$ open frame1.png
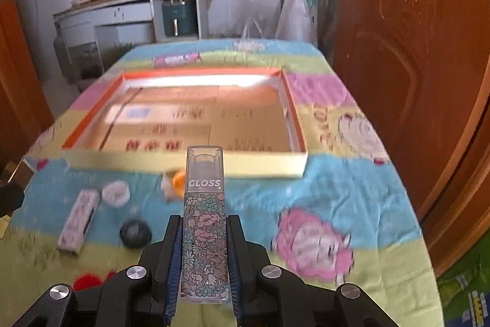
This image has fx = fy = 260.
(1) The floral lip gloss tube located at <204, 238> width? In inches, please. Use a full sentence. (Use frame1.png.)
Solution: The real-world width of the floral lip gloss tube located at <204, 238> is close to 0.8 inches.
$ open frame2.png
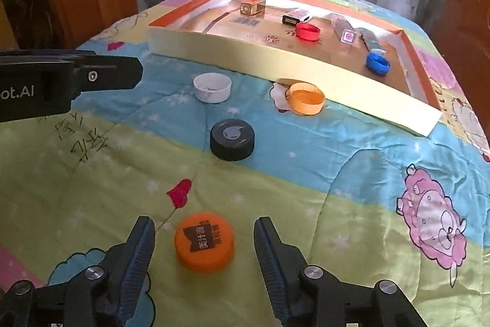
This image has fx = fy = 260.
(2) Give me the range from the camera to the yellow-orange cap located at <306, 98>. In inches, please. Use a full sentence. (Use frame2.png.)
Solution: Looking through the camera, the yellow-orange cap located at <306, 98> is about 7.6 inches away.
